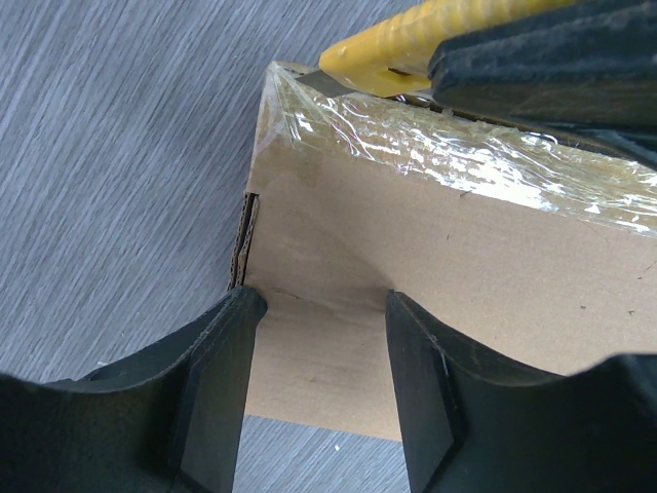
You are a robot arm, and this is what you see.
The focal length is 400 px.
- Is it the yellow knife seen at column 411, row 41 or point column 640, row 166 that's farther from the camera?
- Point column 640, row 166, I'd say.
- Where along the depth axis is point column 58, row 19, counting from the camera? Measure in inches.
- About 6.0 inches.
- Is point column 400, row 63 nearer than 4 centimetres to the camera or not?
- no
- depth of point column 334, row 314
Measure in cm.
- 15.3 centimetres from the camera.
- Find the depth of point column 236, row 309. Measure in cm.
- Point column 236, row 309 sits about 11.7 centimetres away.
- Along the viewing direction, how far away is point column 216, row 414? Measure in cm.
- It's about 9.4 centimetres away.
